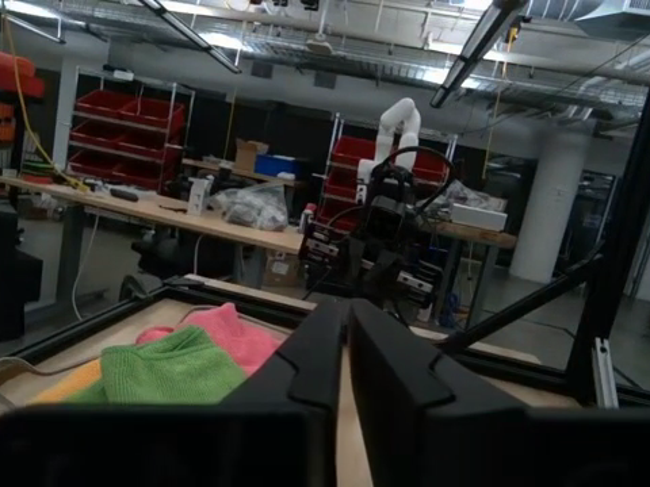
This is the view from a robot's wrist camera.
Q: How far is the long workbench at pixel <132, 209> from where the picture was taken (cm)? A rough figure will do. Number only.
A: 214
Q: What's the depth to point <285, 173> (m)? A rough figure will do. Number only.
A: 4.49
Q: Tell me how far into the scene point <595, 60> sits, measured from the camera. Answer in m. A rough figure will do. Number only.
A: 4.15
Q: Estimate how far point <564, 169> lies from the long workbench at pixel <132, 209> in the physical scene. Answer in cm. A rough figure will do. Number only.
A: 474
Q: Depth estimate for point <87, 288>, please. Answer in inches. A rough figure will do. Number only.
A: 110
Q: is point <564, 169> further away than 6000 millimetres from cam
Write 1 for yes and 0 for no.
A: 0
